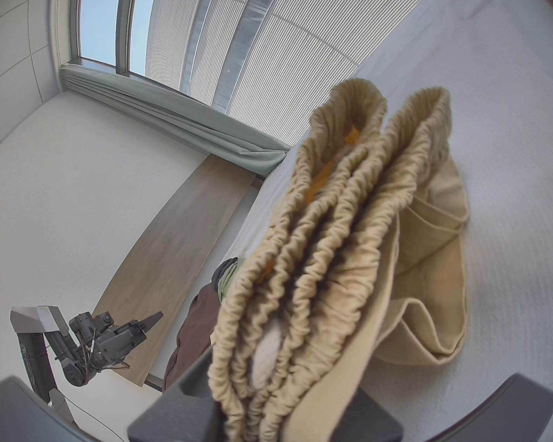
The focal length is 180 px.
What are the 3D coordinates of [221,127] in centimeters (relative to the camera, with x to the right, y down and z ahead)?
(-35.3, -62.1, 110.1)

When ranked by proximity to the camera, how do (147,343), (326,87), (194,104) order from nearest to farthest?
1. (147,343)
2. (326,87)
3. (194,104)

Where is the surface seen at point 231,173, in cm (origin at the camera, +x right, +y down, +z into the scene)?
(-32.7, -34.9, 129.4)

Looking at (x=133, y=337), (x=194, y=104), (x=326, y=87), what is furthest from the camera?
(x=194, y=104)

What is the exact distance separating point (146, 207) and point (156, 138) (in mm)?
628

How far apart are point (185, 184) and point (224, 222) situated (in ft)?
1.23

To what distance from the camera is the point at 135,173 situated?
1.02 metres

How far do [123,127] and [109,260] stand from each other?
1.10m

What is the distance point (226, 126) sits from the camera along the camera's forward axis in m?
1.09

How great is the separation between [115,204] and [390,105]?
1320 mm

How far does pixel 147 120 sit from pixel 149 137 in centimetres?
14.0

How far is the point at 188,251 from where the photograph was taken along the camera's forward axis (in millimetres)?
930

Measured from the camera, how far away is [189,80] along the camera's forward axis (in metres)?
1.02

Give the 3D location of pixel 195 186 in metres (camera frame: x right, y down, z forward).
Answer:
(-0.532, -0.230, 1.130)

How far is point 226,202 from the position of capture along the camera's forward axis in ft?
3.87

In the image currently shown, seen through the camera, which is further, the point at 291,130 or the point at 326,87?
the point at 291,130

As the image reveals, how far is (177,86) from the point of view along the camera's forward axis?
42.22 inches

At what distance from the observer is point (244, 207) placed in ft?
4.01

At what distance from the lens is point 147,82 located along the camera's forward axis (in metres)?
0.98

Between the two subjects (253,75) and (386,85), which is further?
(253,75)

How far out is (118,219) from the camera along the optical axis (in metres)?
0.85

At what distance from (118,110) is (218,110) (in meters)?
1.00
